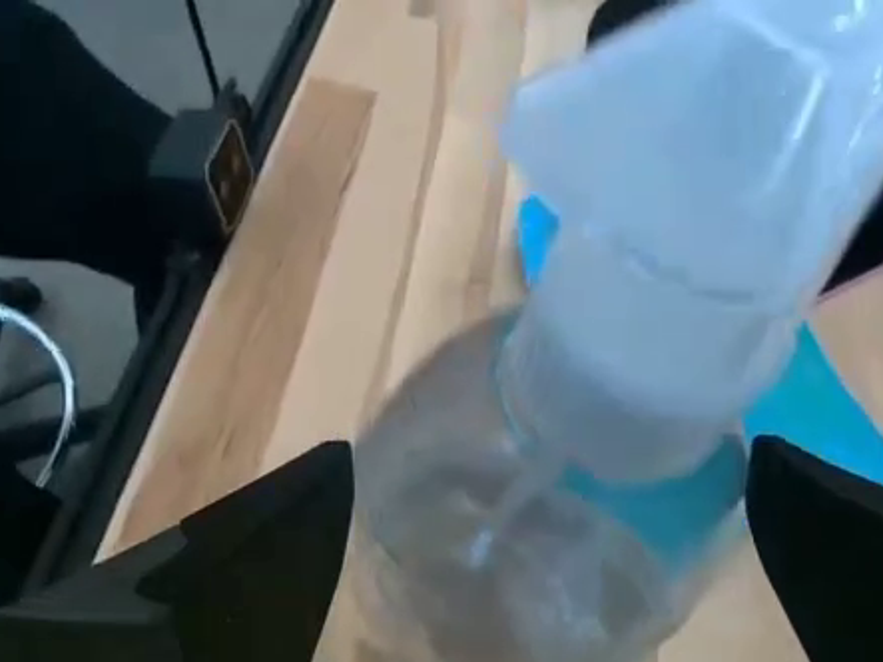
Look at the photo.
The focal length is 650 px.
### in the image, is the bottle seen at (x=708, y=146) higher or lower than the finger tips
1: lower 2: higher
2

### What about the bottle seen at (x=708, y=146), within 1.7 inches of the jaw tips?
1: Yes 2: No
2

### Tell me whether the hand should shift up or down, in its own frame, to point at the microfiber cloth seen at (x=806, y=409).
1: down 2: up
1

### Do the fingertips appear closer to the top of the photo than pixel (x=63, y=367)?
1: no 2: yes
1

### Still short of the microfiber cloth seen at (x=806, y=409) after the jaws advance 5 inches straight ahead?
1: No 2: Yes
2

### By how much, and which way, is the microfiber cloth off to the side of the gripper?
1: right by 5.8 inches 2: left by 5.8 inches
1

